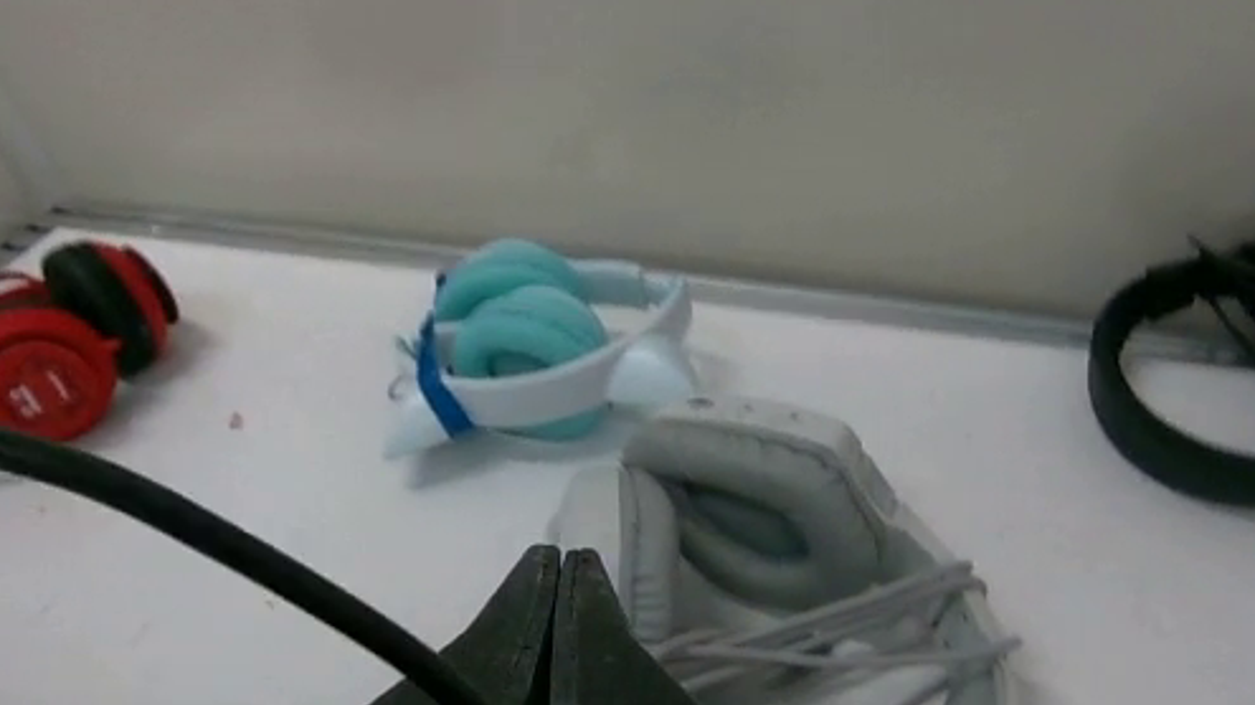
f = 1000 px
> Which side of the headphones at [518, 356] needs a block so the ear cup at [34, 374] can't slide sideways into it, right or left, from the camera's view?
left
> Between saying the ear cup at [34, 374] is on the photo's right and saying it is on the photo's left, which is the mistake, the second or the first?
the first
